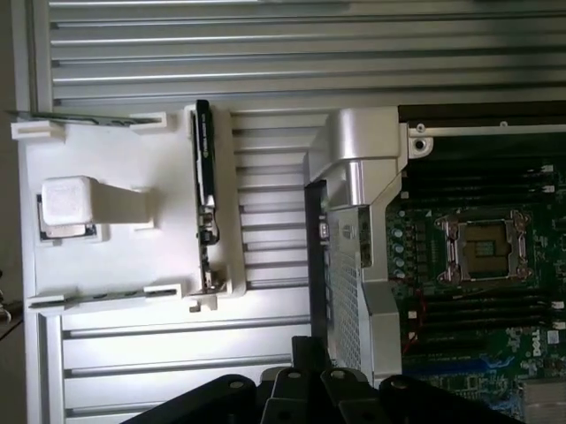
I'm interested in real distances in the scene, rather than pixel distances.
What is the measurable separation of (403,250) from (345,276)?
127 mm

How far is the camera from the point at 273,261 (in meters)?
0.363

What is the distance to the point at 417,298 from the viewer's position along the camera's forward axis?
0.352m

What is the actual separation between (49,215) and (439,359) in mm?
365

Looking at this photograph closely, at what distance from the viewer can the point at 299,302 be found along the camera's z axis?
14.24 inches

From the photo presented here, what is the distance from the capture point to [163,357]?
353 mm

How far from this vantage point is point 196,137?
0.927 feet

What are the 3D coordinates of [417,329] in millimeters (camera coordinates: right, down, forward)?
(137, 114, 349)

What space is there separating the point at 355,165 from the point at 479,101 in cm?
26.3

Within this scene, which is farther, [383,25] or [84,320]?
[383,25]

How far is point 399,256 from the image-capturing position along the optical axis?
0.353 metres

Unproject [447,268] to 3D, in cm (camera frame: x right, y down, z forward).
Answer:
(16.8, 5.4, 35.2)

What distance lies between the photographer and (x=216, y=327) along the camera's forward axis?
1.173 ft

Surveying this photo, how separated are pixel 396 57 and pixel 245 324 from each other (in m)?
0.327

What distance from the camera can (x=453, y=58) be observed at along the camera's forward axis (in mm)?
376

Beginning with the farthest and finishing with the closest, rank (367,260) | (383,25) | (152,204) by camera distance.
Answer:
(383,25)
(152,204)
(367,260)

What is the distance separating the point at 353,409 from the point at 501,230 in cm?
34.6

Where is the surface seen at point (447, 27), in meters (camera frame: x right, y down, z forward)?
(0.181, -0.207, 0.378)

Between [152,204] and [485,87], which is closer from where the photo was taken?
[152,204]

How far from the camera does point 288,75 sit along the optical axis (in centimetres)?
36.8

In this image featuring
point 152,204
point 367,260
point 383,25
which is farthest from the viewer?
point 383,25

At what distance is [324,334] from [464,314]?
0.480 ft

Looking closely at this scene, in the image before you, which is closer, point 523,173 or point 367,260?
point 367,260
